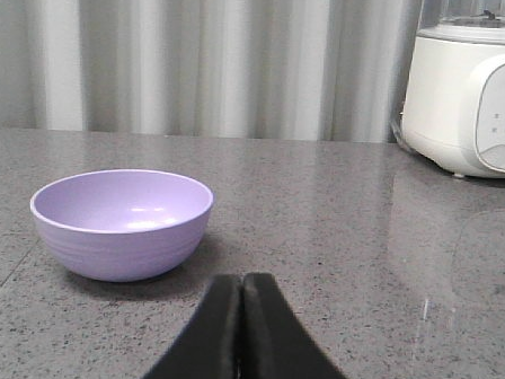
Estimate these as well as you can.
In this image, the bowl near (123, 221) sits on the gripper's left.
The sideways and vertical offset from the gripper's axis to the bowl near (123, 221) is 10.0 cm left and 13.8 cm down.
